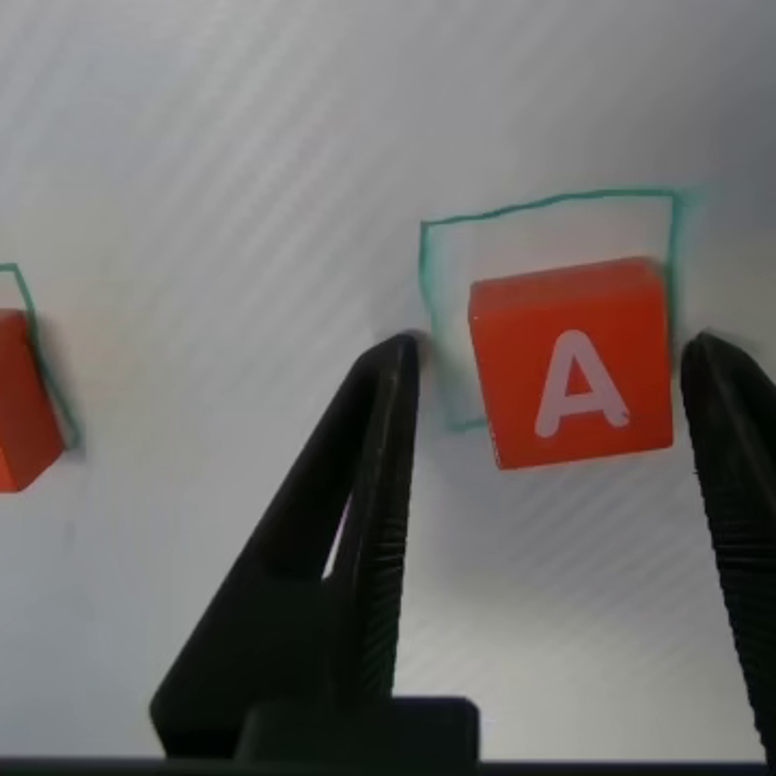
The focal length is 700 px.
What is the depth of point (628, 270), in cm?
11.1
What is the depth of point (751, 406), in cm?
10.1
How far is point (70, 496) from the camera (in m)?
0.138
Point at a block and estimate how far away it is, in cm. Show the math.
Location: (570, 361)
Opposite edges: (561, 267), (587, 457)
Apparent size = sqrt((587 - 561)^2 + (457 - 267)^2) = 192 px
True size: about 3.1 cm
Distance from the camera = focal length * true size / apparent size = 700 * 3.1 / 192 = 11.3 cm
